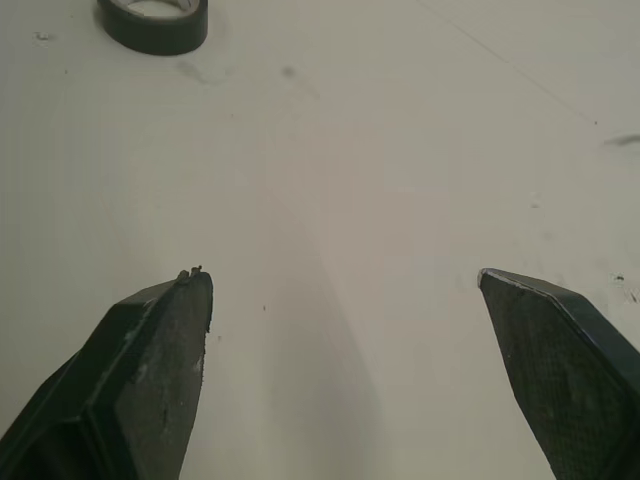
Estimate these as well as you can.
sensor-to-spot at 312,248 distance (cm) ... 16.5
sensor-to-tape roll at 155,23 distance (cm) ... 18.7
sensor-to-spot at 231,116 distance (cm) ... 19.3
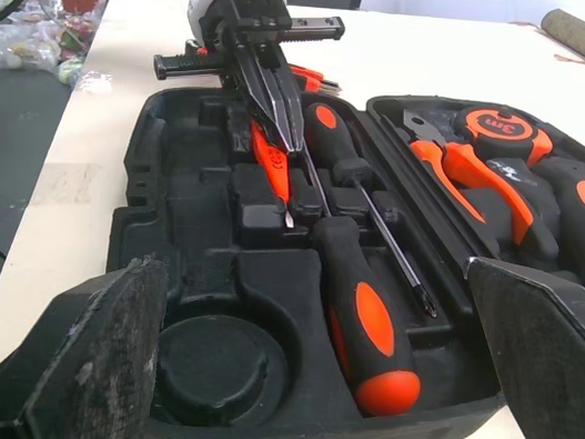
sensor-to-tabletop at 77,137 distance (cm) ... 29.6
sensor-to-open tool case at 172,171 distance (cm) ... 25.7
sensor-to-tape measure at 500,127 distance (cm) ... 32.1
